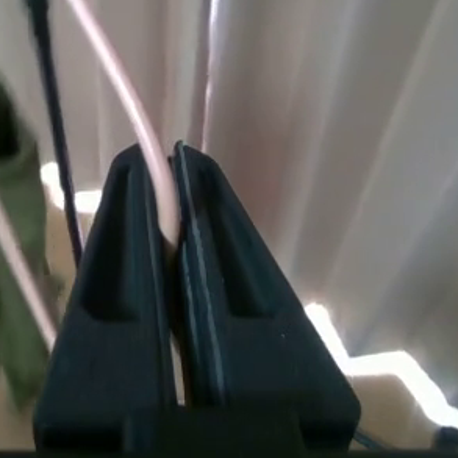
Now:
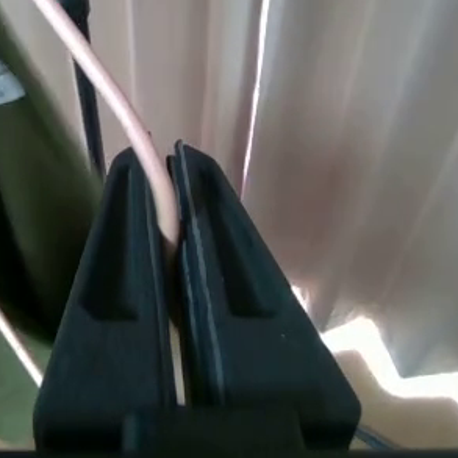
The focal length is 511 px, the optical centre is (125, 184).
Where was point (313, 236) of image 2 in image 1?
[267, 223]
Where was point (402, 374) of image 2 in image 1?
[350, 354]
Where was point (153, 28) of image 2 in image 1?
[114, 23]
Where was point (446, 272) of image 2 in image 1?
[387, 253]
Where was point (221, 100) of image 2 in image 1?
[178, 92]
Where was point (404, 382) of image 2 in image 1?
[352, 361]
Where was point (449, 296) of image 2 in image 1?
[391, 276]
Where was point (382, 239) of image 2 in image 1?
[329, 223]
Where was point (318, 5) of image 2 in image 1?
[260, 0]
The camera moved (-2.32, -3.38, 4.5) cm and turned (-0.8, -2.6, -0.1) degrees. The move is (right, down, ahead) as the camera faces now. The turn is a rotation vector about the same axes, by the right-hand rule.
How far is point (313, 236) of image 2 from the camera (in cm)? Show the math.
Same point in image 1: (267, 223)
Lens distortion: small
Corrected for the turn = (267, 223) rotated by (0.8, 2.6, 0.1) degrees = (292, 217)
Shift in x = 292 − 313 = -21 px
Pixels from centre = 292 − 125 = 167 px
Depth = (focal length × move right − pixels from centre × move ahead) / shift = (511 × (-2.32) − 167 × 4.5) / (-21) = (-1185.52 − 751.5) / (-21) = -1937.02 / (-21) = 92.2 cm
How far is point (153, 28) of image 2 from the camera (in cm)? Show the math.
Same point in image 1: (114, 23)
Lens distortion: small
Corrected for the turn = (114, 23) rotated by (0.8, 2.6, 0.1) degrees = (137, 15)
Shift in x = 137 − 153 = -16 px
Pixels from centre = 137 − 125 = 12 px
Depth = (focal length × move right − pixels from centre × move ahead) / shift = (511 × (-2.32) − 12 × 4.5) / (-16) = (-1185.52 − 54) / (-16) = -1239.52 / (-16) = 77.5 cm
